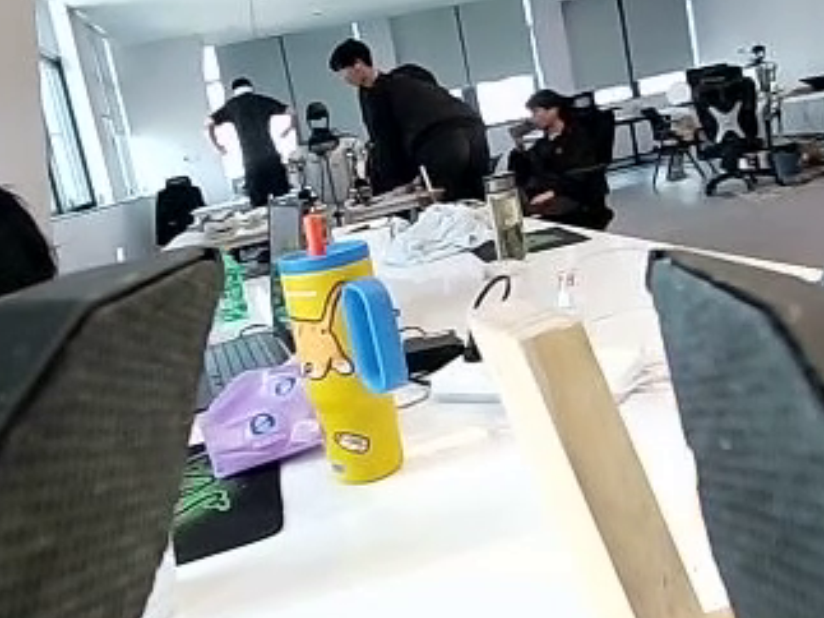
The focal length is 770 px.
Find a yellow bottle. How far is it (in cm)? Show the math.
Position in the image: (348, 343)
Endpoints: (325, 249), (379, 478)
Apparent size = sqrt((379 - 325)^2 + (478 - 249)^2) = 235 px
Physical size ≈ 20.9 cm
Distance = focal length * physical size / apparent size = 770 * 20.9 / 235 = 68.5 cm
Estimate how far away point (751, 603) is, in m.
0.077
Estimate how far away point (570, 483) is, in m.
0.185
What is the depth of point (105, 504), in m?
0.073
